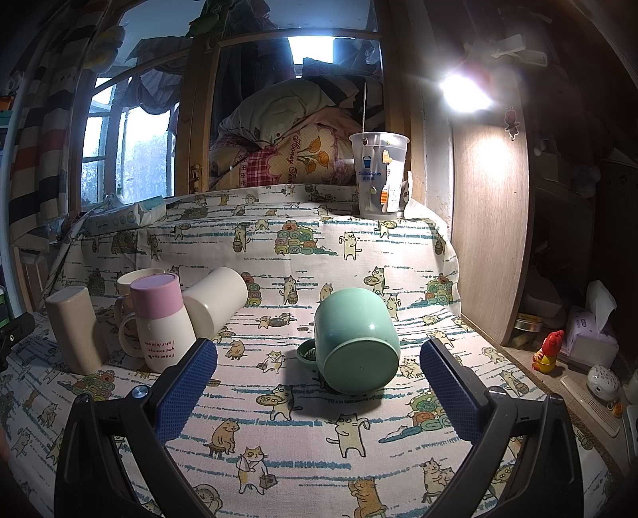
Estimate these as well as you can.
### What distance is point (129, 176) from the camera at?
approx. 148.1 cm

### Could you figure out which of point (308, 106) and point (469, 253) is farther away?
point (308, 106)

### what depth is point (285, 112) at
approx. 53.4 cm

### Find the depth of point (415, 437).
approx. 16.5 cm

